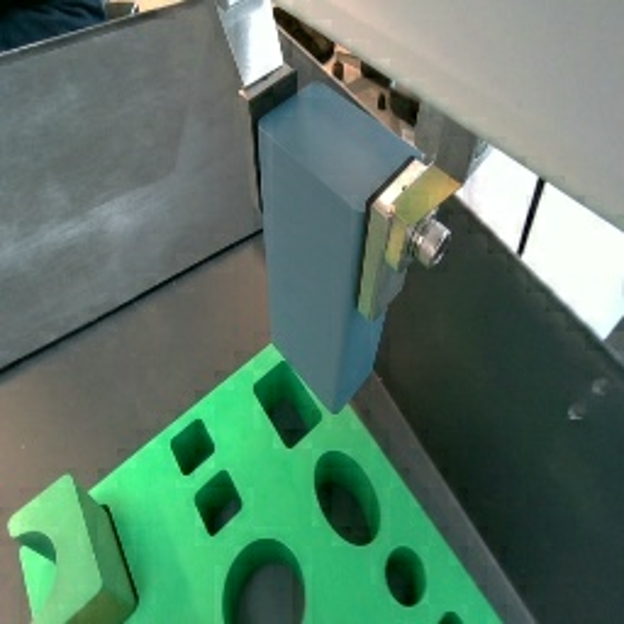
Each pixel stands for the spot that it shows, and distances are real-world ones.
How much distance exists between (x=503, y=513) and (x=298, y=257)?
240mm

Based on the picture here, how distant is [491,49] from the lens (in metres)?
0.067

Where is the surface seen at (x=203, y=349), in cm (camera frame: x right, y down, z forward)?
(-10.2, 2.9, 38.4)

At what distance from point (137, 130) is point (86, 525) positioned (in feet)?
1.035

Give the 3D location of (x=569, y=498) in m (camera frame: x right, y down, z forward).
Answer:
(0.169, 0.090, 0.241)

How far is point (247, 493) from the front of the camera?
0.268 meters

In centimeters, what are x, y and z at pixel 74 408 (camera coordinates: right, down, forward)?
(-21.7, 6.8, 35.4)

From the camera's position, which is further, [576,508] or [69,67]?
[69,67]

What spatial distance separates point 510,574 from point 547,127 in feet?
0.985

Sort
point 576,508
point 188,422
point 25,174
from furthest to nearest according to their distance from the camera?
point 25,174
point 188,422
point 576,508

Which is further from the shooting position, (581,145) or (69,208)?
(69,208)

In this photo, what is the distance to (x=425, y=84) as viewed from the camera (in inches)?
3.02

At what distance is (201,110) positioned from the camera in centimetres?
43.4

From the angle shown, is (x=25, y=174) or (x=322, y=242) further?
(x=25, y=174)

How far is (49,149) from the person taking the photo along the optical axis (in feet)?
1.250

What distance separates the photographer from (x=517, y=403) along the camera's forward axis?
0.848 ft

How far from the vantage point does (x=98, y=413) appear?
0.352 meters

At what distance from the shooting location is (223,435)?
0.949 feet

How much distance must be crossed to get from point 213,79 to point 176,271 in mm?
173

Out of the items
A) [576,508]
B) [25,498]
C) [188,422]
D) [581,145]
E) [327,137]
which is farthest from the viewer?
[25,498]

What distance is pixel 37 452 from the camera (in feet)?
1.098

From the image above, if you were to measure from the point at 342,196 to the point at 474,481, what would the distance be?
25.5cm
